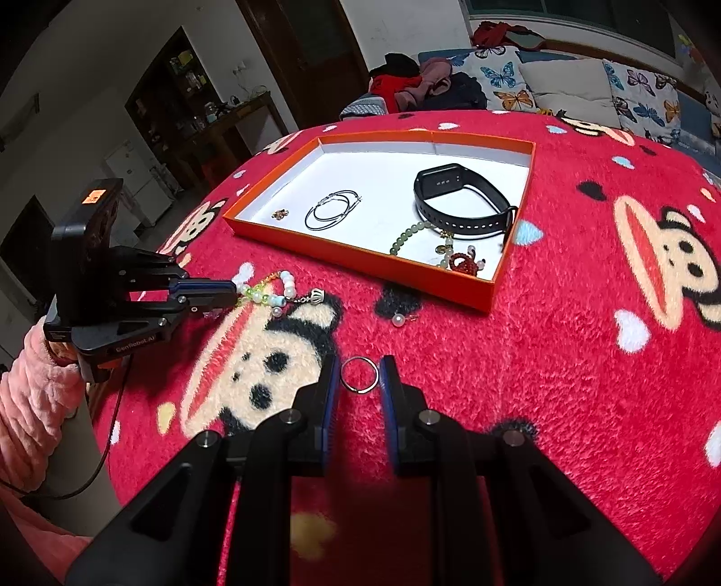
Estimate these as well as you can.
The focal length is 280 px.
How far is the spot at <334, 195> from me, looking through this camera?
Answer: 11.3 in.
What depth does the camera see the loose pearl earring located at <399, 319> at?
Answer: 6.7 in.
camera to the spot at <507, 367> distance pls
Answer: 5.2 in.
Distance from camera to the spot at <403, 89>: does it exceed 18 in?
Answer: Yes.
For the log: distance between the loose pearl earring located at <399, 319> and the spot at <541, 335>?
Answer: 3.5 in.
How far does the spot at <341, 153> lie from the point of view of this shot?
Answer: 14.2 in.
